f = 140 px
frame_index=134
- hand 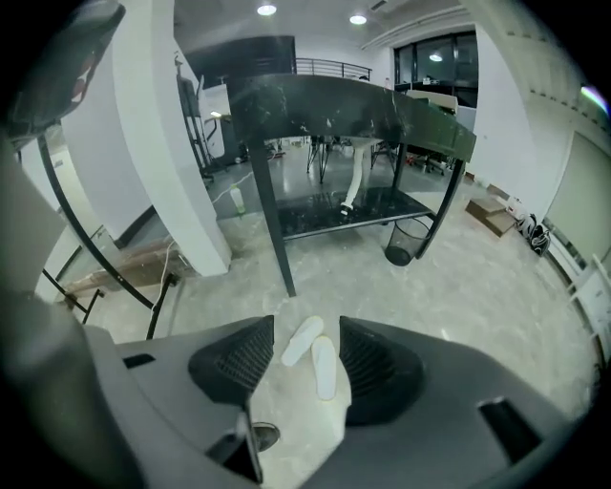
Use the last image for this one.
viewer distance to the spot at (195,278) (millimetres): 872
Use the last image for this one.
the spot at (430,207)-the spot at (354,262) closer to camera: spot at (354,262)
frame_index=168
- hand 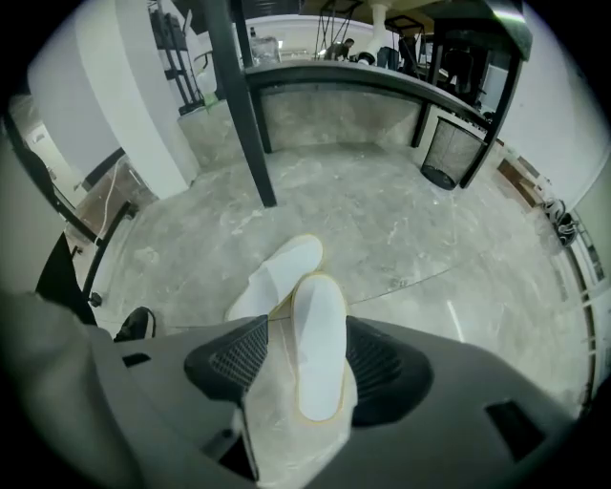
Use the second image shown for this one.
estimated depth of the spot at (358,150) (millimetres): 652
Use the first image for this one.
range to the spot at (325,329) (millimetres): 630
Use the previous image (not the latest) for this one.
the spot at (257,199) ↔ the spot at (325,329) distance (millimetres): 1035
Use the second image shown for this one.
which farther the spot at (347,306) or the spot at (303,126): spot at (303,126)
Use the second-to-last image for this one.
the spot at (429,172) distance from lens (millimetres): 2165
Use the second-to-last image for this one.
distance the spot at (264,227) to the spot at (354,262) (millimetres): 673
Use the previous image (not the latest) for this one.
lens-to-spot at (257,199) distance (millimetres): 1099
